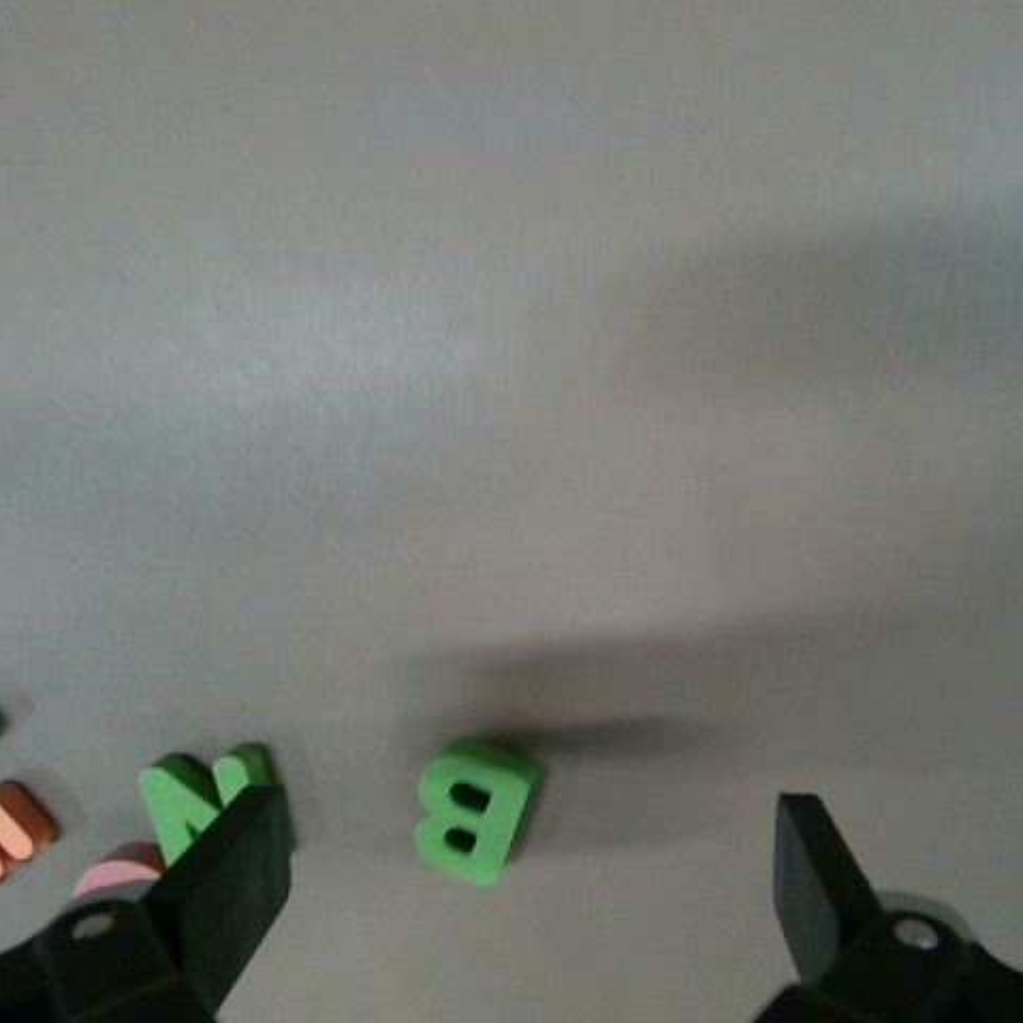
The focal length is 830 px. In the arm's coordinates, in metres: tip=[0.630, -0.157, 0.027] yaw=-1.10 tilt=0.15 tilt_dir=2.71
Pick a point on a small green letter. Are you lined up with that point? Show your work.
Small green letter: at (477, 787)
Spot straight below the gripper: (558, 757)
Gap right in the picture ≈ -0.020 m
Gap up in the picture ≈ -0.008 m
Picture right, in the arm's axes = (cos(yaw), sin(yaw)) = (cos(-1.10), sin(-1.10)) = (0.454, -0.891)
Picture up, in the arm's axes = (-sin(yaw), cos(yaw)) = (0.891, 0.454)
Move = gap right * picture right + gap up * picture up = -0.020 * (0.454, -0.891) + (-0.008) * (0.891, 0.454) = (-0.016, 0.014) m
Target = tip + move = (0.630, -0.157) + (-0.016, 0.014) = (0.614, -0.143) m
Length of the move = sqrt((-0.016)^2 + 0.014^2) = 0.021 m
Lined up (within 0.02 m)? 0.021 >= 0.02, so no
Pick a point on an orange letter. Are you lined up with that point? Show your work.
Orange letter: at (3, 825)
Spot straight below the gripper: (558, 757)
Gap right in the picture ≈ -0.144 m
Gap up in the picture ≈ -0.022 m
Picture right, in the arm's axes = (cos(yaw), sin(yaw)) = (cos(-1.10), sin(-1.10)) = (0.454, -0.891)
Picture up, in the arm's axes = (-sin(yaw), cos(yaw)) = (0.891, 0.454)
Move = gap right * picture right + gap up * picture up = -0.144 * (0.454, -0.891) + (-0.022) * (0.891, 0.454) = (-0.085, 0.118) m
Target = tip + move = (0.630, -0.157) + (-0.085, 0.118) = (0.545, -0.039) m
Length of the move = sqrt((-0.085)^2 + 0.118^2) = 0.145 m
Lined up (within 0.02 m)? 0.145 >= 0.02, so no
